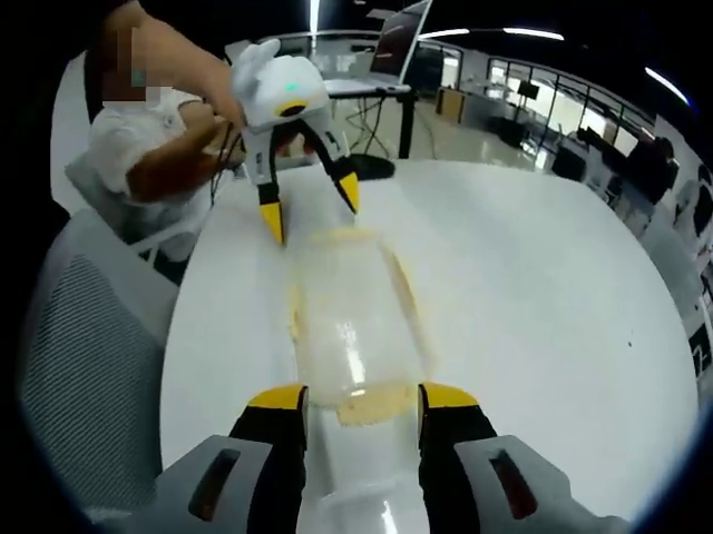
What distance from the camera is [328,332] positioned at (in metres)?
0.20

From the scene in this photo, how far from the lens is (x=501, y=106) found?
294.8 cm

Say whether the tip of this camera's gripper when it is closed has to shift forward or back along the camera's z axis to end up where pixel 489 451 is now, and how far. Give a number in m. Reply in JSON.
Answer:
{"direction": "back", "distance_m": 0.080}

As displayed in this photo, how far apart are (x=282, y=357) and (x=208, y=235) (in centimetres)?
22.2

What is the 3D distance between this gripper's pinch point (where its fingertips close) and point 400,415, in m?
0.06

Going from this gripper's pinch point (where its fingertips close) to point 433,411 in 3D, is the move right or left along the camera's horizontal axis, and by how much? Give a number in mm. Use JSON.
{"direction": "right", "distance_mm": 18}

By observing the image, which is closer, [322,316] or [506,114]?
[322,316]

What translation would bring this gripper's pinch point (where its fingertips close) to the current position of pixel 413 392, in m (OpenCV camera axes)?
(0.031, 0.039, 0.039)

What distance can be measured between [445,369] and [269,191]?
23.6 centimetres

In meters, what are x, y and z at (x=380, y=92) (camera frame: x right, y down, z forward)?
(0.040, -0.366, 0.377)

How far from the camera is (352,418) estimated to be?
0.501 ft

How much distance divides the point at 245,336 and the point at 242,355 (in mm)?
19

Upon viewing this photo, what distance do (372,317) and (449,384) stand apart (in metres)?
0.09

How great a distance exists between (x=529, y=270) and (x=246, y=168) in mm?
355

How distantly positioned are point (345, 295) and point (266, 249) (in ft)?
0.38

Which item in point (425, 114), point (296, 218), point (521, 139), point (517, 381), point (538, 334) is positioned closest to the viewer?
point (517, 381)

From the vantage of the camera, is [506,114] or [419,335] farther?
[506,114]

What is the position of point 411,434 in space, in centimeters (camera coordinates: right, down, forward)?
(3.8, 12.1, 14.4)

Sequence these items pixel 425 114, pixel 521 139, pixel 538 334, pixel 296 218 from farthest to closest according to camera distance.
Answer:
pixel 425 114, pixel 521 139, pixel 296 218, pixel 538 334

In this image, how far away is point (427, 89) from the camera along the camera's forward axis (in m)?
3.70

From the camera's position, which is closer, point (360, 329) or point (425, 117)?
point (360, 329)

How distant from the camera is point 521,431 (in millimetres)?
133

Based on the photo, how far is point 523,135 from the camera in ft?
9.54

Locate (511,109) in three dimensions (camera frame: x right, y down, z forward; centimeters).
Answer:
(282.6, -306.0, 293.0)

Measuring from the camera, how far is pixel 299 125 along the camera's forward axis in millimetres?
205

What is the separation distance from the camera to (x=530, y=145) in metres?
3.09

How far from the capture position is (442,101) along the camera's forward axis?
3.40 m
